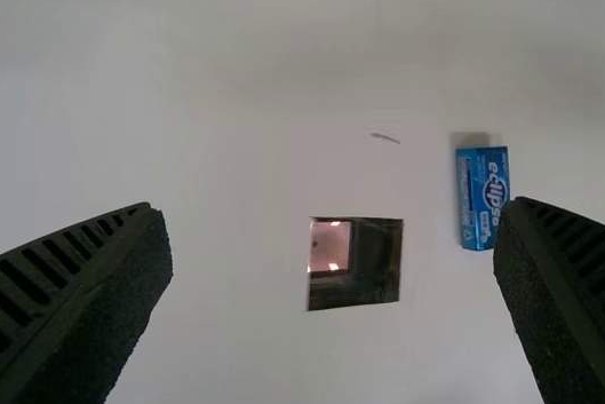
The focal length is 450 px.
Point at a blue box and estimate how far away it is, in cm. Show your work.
Pixel: (484, 189)
Edge pixels: (481, 147), (487, 248)
Apparent size = √((487 - 481)² + (248 - 147)²) = 101 px
Real size ≈ 7.3 cm
Distance from the camera = focal length · real size / apparent size = 450 · 7.3 / 101 = 32.5 cm
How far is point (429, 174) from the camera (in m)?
0.33
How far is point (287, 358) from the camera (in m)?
0.28
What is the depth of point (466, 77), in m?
0.35
